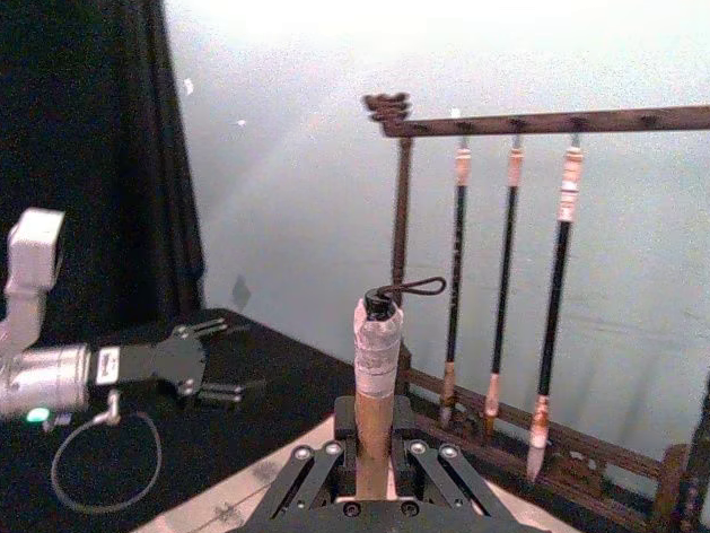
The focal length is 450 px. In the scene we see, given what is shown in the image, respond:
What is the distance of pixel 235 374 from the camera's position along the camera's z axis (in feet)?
2.18

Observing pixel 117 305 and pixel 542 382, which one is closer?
pixel 542 382

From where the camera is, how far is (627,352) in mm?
417

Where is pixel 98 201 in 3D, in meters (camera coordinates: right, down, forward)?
(-0.525, -0.133, 0.901)

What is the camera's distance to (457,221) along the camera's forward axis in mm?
364

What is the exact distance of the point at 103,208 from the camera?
90.7cm

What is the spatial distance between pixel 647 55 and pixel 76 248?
38.22 inches

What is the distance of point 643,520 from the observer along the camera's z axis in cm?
32.0

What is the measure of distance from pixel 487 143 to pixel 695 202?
0.20 m

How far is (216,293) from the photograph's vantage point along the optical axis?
0.97 meters

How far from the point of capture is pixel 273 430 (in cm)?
52.5

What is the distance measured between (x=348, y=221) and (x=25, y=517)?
0.48m

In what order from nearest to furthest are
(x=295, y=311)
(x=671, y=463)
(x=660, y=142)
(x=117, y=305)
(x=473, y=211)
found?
(x=671, y=463) < (x=660, y=142) < (x=473, y=211) < (x=295, y=311) < (x=117, y=305)

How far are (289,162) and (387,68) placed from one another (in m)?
0.23

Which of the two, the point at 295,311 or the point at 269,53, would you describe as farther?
the point at 295,311

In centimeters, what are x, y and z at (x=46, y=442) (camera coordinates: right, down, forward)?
(-35.3, 20.1, 50.1)

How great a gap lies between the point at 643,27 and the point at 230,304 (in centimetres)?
80.7

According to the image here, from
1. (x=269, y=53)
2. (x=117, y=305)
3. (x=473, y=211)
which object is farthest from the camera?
(x=117, y=305)

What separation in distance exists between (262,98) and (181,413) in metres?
0.50

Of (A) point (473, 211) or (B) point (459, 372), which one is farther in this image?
(B) point (459, 372)

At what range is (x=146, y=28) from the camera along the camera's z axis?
88.1cm

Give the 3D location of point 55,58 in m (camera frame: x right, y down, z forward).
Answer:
(-0.560, -0.390, 0.821)

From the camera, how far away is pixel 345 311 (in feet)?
2.24
